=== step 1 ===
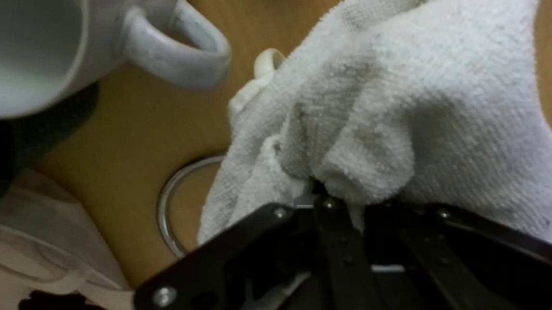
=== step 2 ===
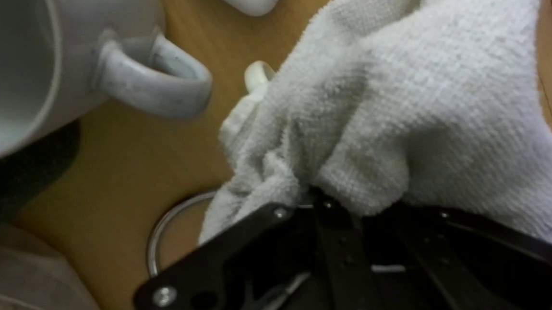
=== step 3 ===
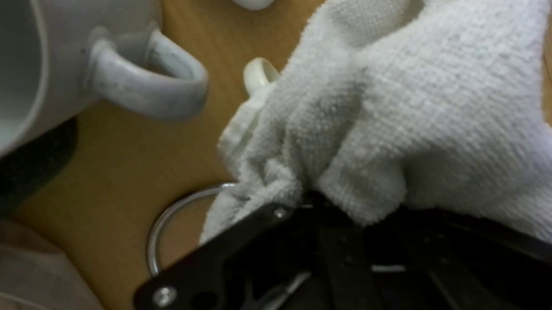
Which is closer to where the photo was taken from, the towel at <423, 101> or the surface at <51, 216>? Pretty sure it's the towel at <423, 101>.
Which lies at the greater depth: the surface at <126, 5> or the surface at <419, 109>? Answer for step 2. The more distant is the surface at <126, 5>.
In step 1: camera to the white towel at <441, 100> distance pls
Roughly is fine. It's about 9 cm away.
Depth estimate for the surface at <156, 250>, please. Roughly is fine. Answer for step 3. 26 cm, roughly.
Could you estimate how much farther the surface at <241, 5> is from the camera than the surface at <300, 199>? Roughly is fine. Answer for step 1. 8 cm.
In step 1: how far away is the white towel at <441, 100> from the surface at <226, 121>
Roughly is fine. About 17 cm, straight-line.
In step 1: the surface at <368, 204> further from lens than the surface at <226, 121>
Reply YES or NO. NO
